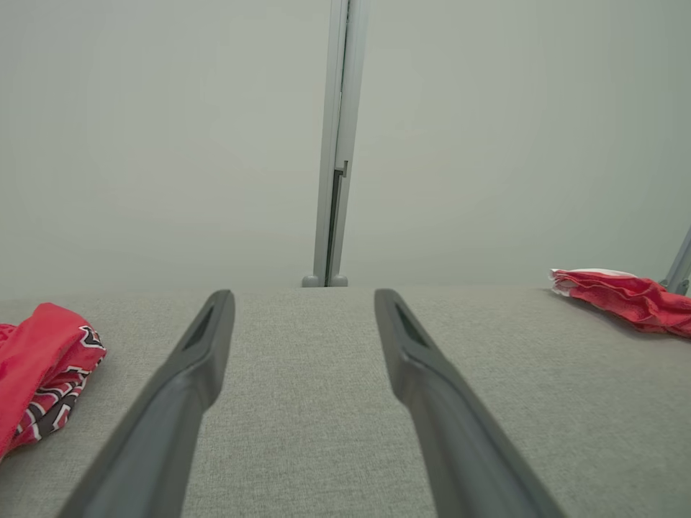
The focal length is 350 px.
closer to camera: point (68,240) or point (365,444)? point (365,444)
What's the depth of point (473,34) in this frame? about 28.5 inches
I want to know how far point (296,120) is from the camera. about 27.9 inches
